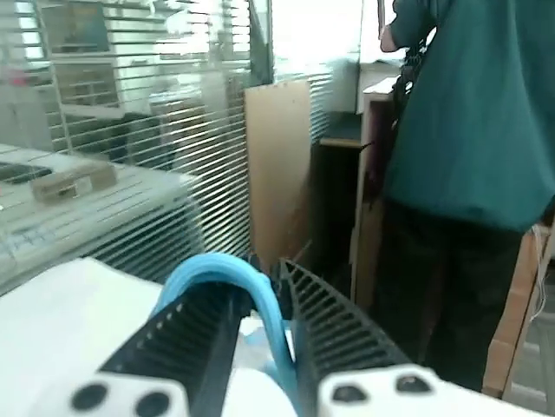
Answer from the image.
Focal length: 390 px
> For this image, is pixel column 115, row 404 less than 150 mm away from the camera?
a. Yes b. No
a.
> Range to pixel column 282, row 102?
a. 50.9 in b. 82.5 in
a.
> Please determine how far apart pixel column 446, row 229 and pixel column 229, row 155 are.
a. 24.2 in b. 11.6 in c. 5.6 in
a.
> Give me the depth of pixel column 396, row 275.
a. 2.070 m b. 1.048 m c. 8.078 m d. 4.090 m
b.
